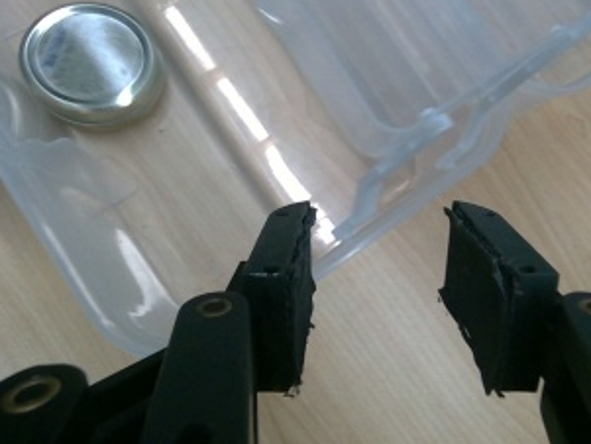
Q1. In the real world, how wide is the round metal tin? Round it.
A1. 7 centimetres.

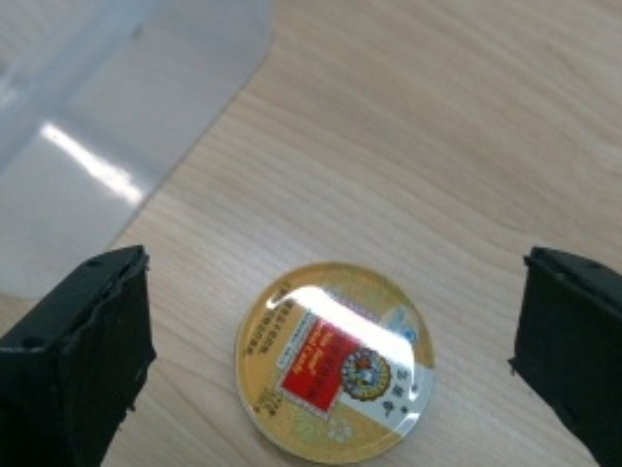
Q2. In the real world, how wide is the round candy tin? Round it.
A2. 7 centimetres.

